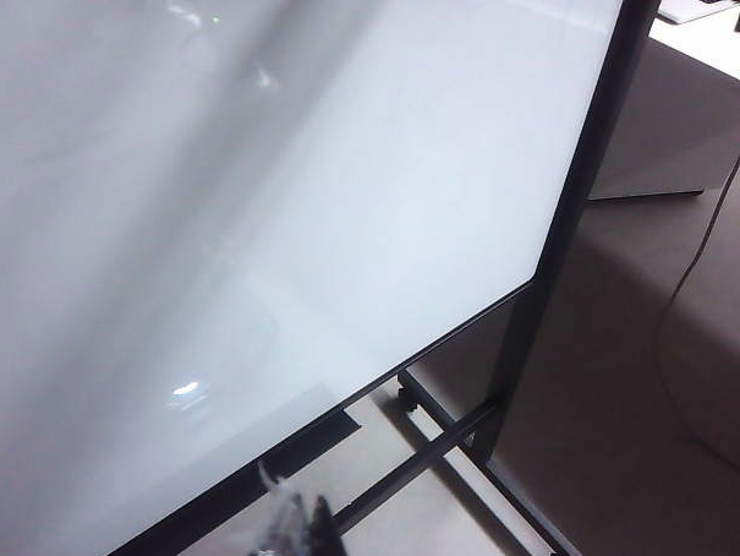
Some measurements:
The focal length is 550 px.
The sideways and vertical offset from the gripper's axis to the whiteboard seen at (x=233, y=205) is 73 millimeters left and 40 millimeters down.
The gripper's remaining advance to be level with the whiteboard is 267 millimeters.
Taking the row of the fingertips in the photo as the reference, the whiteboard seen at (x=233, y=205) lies above it.
